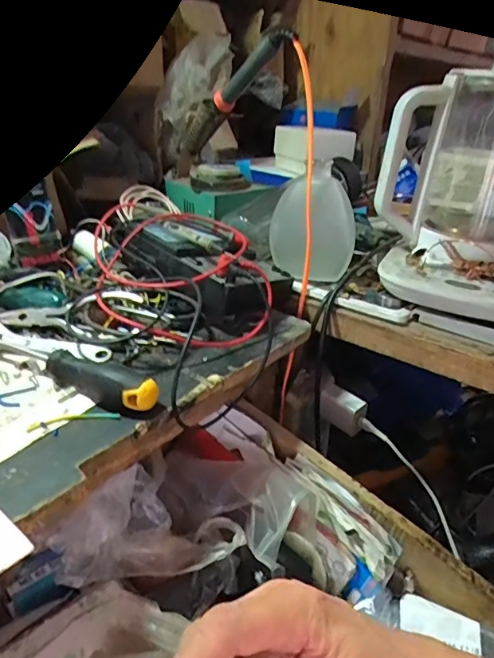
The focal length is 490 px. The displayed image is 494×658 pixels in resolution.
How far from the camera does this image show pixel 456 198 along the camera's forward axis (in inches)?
25.39

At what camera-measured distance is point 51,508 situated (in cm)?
29.6

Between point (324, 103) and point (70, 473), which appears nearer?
point (70, 473)

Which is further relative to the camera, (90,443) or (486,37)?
(486,37)

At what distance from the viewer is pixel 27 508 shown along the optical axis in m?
0.29

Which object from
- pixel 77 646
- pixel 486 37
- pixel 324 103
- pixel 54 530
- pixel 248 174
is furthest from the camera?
pixel 486 37

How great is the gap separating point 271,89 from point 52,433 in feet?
2.49

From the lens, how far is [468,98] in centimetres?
47.1

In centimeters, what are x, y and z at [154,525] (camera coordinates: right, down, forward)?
(-7.7, 16.5, 41.1)

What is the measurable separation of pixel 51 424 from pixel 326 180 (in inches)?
14.38

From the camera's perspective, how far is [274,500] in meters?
0.42

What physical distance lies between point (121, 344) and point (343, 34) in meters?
0.75

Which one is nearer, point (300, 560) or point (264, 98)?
point (300, 560)

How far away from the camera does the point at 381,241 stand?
619 millimetres

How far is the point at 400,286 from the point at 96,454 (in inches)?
12.56

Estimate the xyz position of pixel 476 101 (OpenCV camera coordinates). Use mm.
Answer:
(220, -217, 469)

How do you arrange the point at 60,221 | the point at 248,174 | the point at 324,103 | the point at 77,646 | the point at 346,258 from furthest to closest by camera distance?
the point at 324,103
the point at 248,174
the point at 60,221
the point at 346,258
the point at 77,646

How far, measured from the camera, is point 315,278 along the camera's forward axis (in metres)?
0.58

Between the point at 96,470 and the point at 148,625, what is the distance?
11.7 cm

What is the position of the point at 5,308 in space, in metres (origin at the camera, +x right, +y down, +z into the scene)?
(-0.233, -0.020, 0.472)

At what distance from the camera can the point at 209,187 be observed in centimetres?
62.1

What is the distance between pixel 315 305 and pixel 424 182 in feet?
0.58

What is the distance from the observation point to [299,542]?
450mm
